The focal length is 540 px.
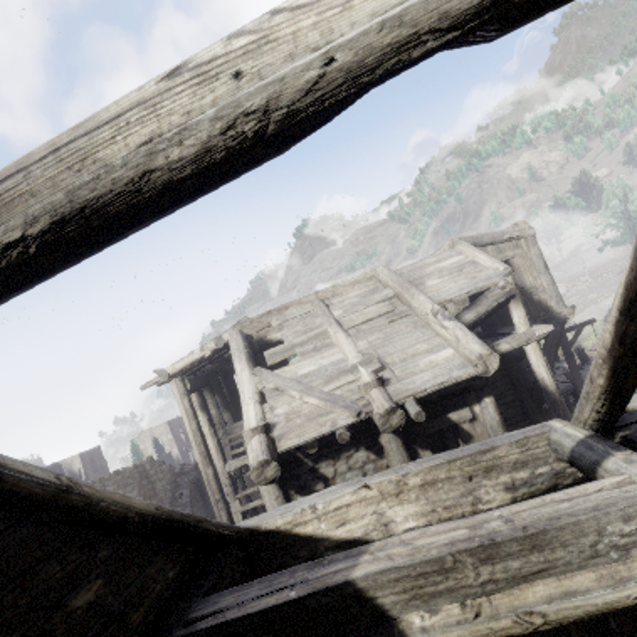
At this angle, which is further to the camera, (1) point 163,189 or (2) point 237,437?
(2) point 237,437

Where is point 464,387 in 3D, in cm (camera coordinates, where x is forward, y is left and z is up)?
(1091, -301, -145)

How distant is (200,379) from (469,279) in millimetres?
9366

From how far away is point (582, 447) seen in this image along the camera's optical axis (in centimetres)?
533

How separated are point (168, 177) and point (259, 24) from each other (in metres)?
0.63

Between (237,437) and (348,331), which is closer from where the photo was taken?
(348,331)

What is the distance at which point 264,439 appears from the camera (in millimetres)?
10328

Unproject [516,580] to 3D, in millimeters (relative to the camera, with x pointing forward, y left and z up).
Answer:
(3939, -1528, -2025)

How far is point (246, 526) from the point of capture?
6.71m

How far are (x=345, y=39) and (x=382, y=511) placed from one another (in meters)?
5.69

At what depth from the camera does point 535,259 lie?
16295 mm

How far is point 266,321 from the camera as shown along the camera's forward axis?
51.0 ft

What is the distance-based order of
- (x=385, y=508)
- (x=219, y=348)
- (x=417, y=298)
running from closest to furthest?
(x=385, y=508)
(x=417, y=298)
(x=219, y=348)

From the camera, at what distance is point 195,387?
16.7 metres

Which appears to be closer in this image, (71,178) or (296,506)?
(71,178)

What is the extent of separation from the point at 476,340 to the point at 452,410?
1.54 meters

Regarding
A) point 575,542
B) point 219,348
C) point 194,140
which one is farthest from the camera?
point 219,348

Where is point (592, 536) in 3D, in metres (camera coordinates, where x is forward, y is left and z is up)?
(3.87, -2.06, -1.65)

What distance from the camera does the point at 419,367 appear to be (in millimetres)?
11115

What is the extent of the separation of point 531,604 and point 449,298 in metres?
9.94

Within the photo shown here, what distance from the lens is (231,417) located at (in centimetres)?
1991

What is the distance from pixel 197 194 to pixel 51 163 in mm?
538

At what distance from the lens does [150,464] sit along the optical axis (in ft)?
112
